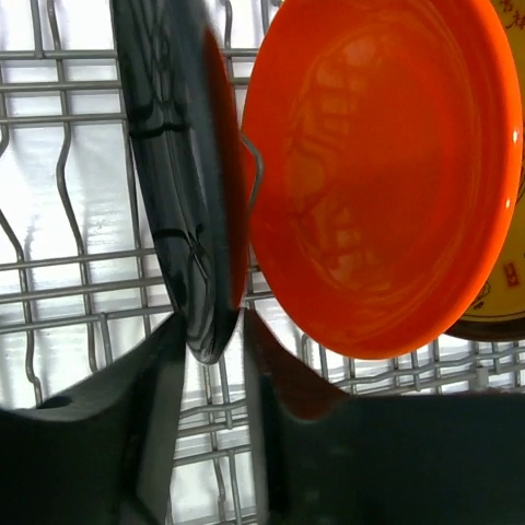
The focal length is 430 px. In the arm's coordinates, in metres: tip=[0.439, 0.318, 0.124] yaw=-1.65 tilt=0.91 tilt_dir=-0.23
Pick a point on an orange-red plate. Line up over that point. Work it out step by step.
Orange-red plate: at (381, 186)
Going straight down, the gripper lands at: (214, 321)
Offset right in the picture ≈ 0.059 m
Offset up in the picture ≈ 0.047 m
Picture right, in the arm's axes = (cos(yaw), sin(yaw)) = (cos(-1.65), sin(-1.65)) = (-0.079, -0.997)
Picture up, in the arm's axes = (-sin(yaw), cos(yaw)) = (0.997, -0.079)
Move = offset right · picture right + offset up · picture up = 0.059 · (-0.079, -0.997) + 0.047 · (0.997, -0.079) = (0.042, -0.063) m
Goal = tip + move = (0.439, 0.318) + (0.042, -0.063) = (0.481, 0.255) m
Length of the move = √(0.042² + (-0.063)²) = 0.076 m
Already lined up (within 0.02 m)? 0.076 ≥ 0.02, so no
